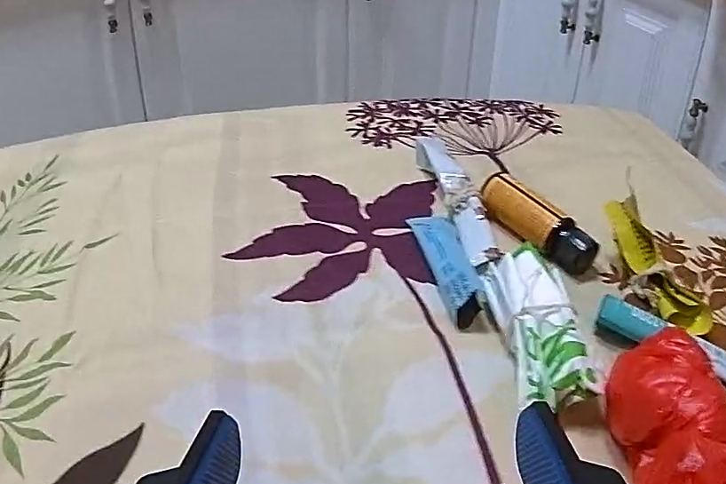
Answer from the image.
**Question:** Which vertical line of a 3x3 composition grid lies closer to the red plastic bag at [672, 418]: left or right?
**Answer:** right

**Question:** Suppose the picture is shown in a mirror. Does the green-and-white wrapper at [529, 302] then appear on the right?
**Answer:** no

